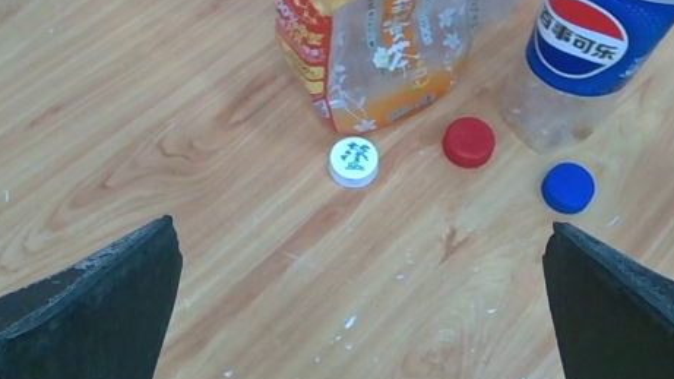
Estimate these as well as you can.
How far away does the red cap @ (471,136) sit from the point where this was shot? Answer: It's about 39.4 cm away.
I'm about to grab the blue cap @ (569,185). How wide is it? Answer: I'd say 3.2 cm.
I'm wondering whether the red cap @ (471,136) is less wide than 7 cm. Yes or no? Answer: Yes.
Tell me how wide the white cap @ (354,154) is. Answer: I'd say 2.9 cm.
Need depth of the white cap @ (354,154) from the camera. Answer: Maybe 38.4 cm.
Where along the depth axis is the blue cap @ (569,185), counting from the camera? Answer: 38.0 cm.
